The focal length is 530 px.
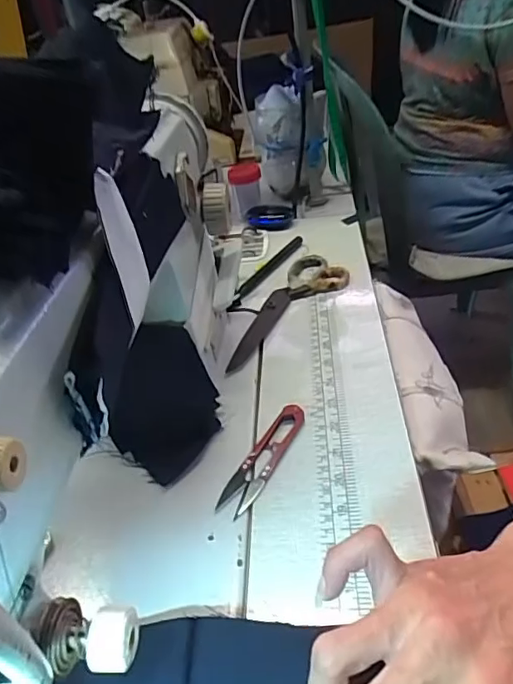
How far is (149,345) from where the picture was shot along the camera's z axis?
1.161ft

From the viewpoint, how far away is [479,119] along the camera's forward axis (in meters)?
1.025

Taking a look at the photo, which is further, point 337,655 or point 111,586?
point 111,586

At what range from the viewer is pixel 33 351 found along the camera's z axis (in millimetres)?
188

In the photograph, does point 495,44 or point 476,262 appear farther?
point 476,262

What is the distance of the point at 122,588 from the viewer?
311 millimetres

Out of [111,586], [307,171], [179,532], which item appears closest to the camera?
[111,586]

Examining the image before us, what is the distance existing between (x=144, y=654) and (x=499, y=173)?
1.088 m

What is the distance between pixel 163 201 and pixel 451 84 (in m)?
0.914

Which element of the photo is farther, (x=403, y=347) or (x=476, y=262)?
(x=476, y=262)

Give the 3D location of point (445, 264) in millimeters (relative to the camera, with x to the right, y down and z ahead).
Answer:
(404, -166, 1131)

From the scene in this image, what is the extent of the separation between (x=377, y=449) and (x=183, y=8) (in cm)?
97.2

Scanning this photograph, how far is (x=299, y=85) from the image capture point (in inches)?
25.68

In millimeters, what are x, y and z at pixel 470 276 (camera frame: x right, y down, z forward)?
(460, -140, 1138)

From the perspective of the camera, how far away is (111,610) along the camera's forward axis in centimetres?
17.9

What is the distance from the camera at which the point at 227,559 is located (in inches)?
13.02

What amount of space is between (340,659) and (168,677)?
99mm

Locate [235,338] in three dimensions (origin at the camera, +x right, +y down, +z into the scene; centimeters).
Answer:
(-2.0, -0.4, 50.6)

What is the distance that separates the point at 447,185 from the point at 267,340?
78.0 centimetres

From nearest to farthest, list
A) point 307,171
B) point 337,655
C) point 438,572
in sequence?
point 337,655
point 438,572
point 307,171

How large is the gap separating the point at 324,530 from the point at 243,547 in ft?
0.173

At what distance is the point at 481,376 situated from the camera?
4.797ft

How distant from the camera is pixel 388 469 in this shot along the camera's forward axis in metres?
0.371
